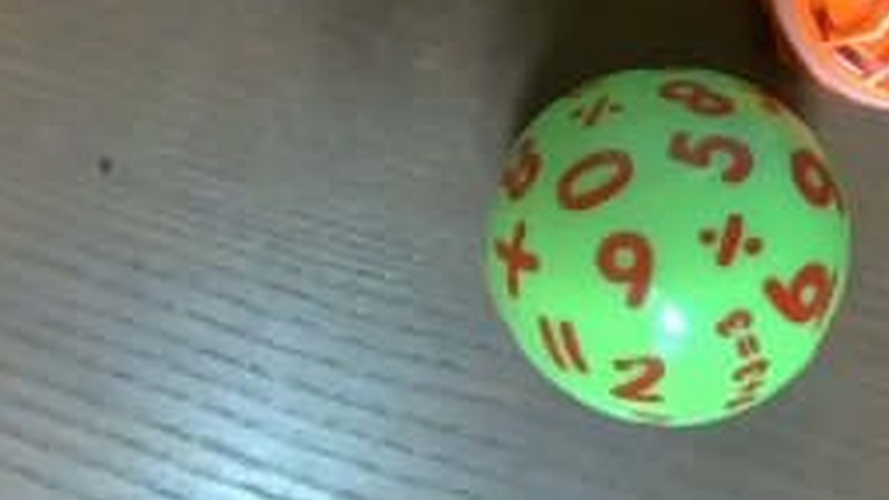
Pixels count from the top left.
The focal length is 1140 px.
**Question:** How much jaw opening does the ball near (666, 263) require, in metres? No need to be exact. Leave out the unit.
**Answer:** 0.06

